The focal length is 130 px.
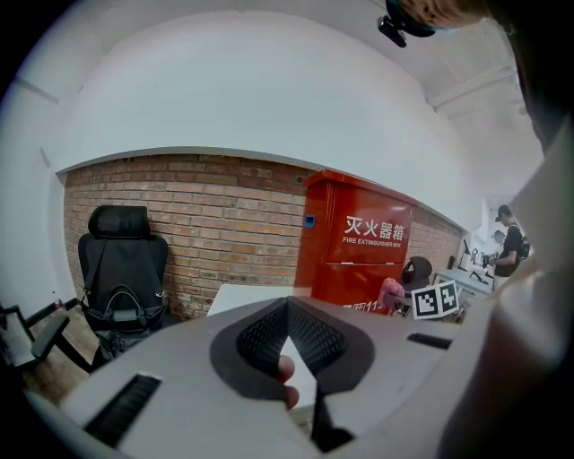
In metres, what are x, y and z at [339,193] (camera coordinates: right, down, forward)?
(0.128, -0.089, 0.307)

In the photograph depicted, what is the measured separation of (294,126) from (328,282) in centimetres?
65.6

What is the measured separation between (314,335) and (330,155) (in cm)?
70.7

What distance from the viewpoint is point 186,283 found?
66.6 centimetres

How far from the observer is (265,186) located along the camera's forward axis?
0.701m

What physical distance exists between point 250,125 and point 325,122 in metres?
0.365

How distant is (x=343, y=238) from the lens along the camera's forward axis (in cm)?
32.0

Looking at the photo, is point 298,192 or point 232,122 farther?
point 298,192

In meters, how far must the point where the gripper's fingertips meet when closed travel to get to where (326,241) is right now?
0.225

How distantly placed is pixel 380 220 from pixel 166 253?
925 millimetres

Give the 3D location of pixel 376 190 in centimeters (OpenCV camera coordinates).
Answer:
(23.6, -10.5, 31.1)

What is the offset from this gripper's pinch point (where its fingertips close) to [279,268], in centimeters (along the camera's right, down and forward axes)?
(-4.7, 16.8, 65.4)

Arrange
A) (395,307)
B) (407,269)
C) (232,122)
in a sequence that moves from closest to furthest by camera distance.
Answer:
(395,307)
(232,122)
(407,269)

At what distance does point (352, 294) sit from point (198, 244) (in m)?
0.744

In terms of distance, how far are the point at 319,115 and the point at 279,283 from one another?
94.8cm

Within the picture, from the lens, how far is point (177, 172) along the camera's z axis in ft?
1.957

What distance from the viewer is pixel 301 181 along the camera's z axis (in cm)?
73.5

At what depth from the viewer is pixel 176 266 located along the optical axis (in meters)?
0.646

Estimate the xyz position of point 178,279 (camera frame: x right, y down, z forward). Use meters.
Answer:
(-0.640, 0.291, 0.654)

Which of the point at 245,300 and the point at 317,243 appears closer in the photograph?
the point at 317,243

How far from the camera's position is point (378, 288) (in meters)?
0.358

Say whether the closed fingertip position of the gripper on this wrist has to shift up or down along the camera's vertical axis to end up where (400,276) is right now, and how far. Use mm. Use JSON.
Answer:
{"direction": "down", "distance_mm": 106}

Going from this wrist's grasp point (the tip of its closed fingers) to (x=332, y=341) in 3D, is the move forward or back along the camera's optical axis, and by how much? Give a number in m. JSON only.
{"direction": "back", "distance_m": 0.051}

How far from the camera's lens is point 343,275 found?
13.02 inches

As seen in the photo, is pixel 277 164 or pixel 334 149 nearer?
pixel 334 149

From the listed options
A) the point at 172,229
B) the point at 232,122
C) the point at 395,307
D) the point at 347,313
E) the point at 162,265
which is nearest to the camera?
the point at 347,313

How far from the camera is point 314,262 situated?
0.333 metres
